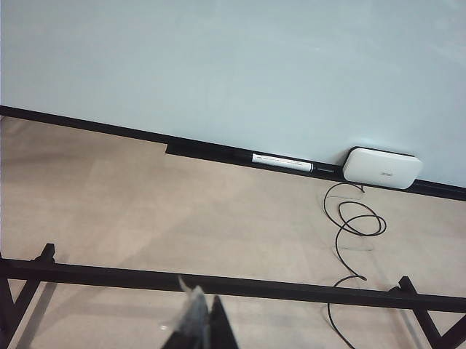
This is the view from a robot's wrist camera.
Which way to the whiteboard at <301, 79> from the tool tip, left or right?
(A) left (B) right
(B) right
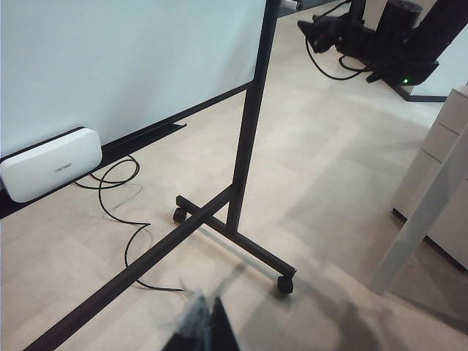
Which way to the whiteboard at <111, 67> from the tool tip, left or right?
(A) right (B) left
(B) left
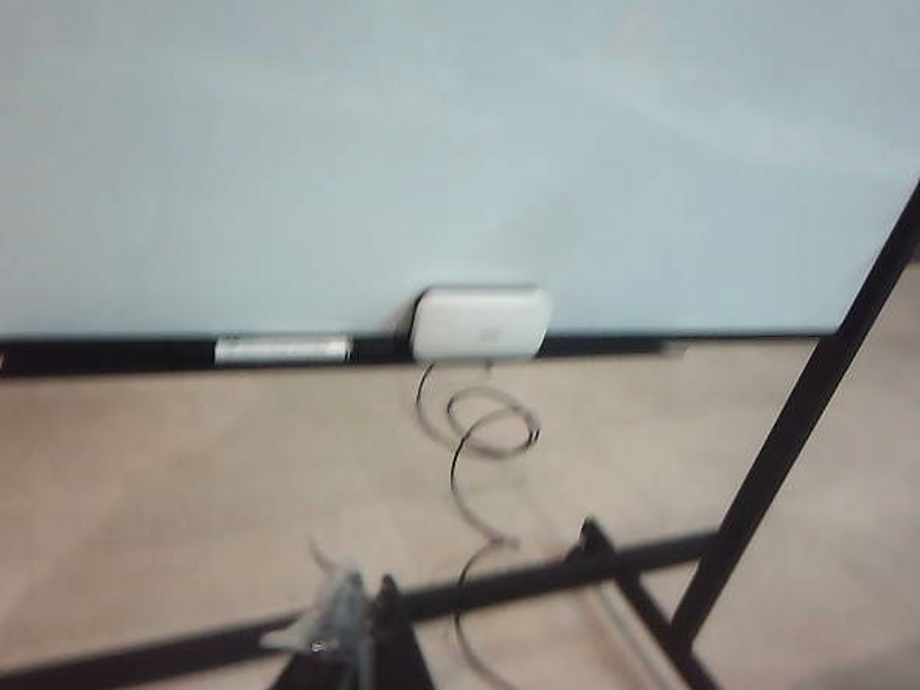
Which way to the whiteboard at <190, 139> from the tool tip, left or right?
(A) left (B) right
(A) left
